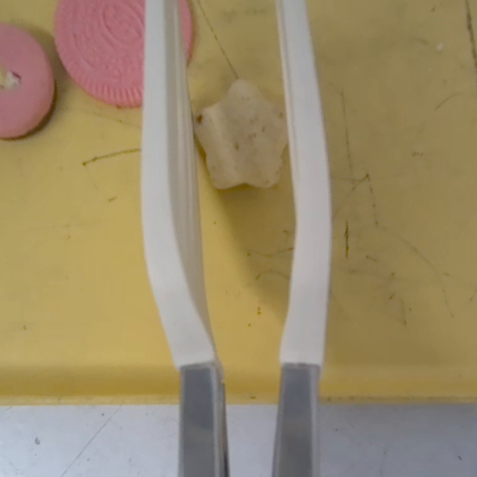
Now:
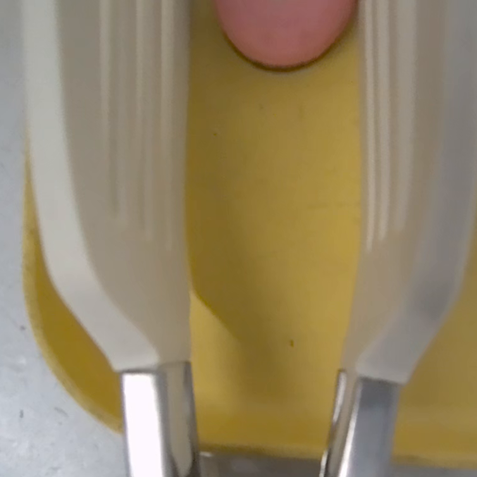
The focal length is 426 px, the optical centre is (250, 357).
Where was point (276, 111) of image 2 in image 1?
[3, 162]
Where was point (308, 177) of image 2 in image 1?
[30, 208]
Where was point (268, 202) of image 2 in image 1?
[2, 227]
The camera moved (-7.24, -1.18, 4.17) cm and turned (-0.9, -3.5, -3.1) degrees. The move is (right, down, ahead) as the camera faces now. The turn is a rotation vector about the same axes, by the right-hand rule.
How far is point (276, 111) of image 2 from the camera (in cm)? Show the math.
Match in image 1: (3, 162)
Lens distortion: small, but non-square pixels can throw off triangulation
Estimated depth ≈ 9.6 cm
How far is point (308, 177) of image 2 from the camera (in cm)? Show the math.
Match in image 1: (30, 208)
Lens distortion: small, but non-square pixels can throw off triangulation
Estimated depth ≈ 9.7 cm
